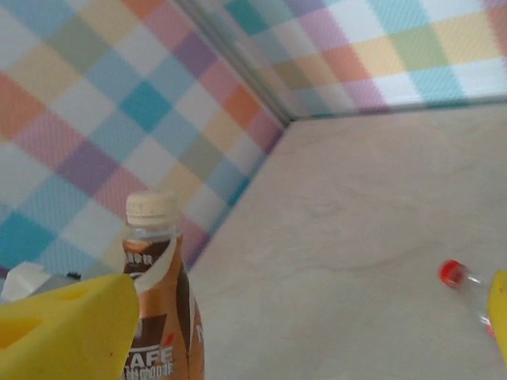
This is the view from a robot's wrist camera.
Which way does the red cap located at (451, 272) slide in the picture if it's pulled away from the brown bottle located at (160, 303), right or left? right
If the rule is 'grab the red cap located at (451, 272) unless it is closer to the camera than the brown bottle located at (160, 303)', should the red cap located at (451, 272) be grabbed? yes
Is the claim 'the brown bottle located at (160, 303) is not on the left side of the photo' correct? no
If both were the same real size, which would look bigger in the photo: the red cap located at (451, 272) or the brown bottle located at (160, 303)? the brown bottle
